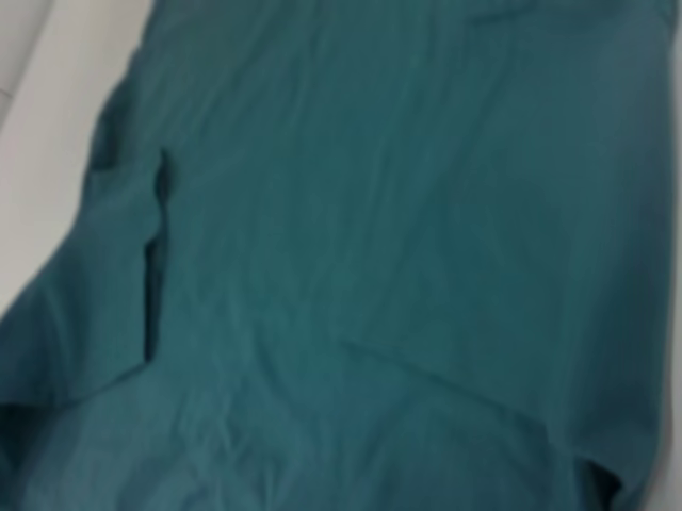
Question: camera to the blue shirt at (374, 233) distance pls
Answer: 322 mm.

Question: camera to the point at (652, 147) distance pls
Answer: 242 mm.

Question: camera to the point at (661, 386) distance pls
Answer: 218 mm.

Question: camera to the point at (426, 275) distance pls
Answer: 289 mm.

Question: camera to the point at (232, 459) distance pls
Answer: 320 mm.

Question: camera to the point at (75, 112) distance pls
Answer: 726 mm.

